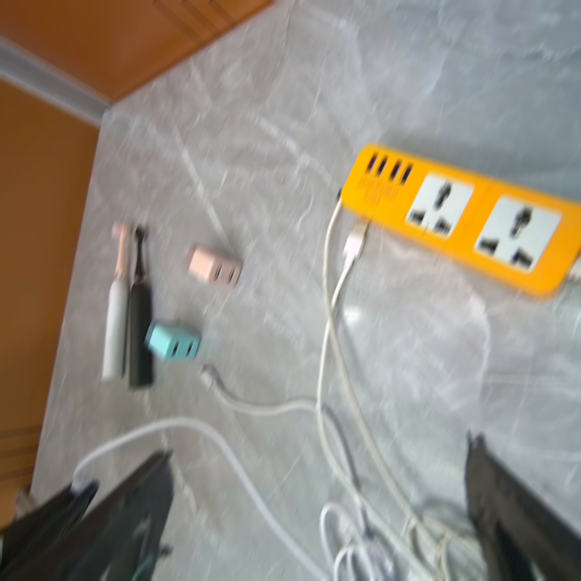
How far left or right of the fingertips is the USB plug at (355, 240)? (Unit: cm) It comes to 2.7 cm to the right.
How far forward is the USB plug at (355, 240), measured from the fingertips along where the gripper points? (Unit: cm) Close to 20.2 cm.
